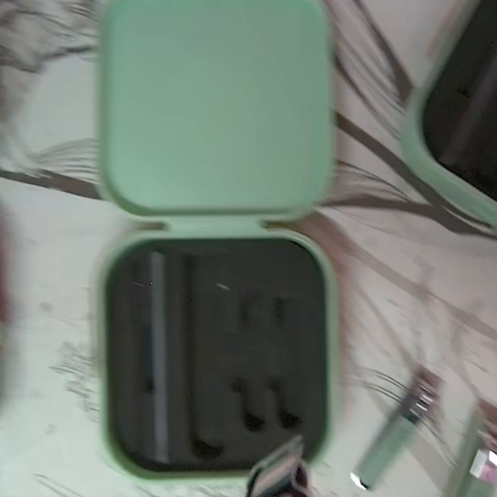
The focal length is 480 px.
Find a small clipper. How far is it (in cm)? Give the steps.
Location: (422, 394)
Edge pixels: (361, 488), (434, 375)
Apparent size = sqrt((434 - 361)^2 + (488 - 375)^2) = 135 px
Real size: about 6.2 cm
Distance from the camera = focal length * real size / apparent size = 480 * 6.2 / 135 = 22.0 cm
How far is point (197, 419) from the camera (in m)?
0.220
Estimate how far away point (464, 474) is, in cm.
23.6
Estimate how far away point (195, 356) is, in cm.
21.8
